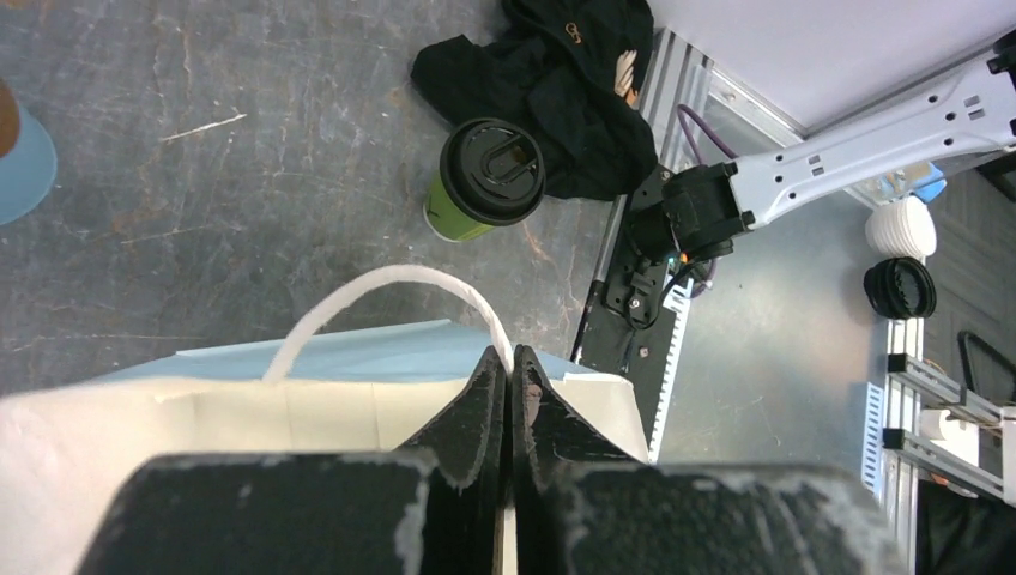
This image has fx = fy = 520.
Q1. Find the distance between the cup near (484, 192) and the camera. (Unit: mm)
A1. 395

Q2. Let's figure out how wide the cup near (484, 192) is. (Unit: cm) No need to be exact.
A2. 8

